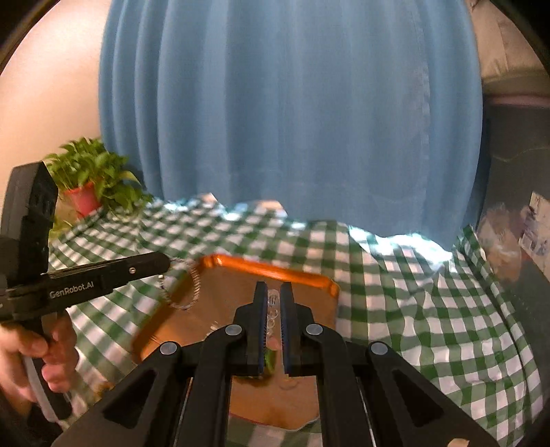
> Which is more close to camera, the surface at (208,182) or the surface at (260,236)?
the surface at (260,236)
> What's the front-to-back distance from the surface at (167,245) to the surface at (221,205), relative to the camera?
178 millimeters
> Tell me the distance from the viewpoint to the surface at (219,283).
349 millimeters
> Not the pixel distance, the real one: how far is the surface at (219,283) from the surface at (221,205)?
322 millimeters
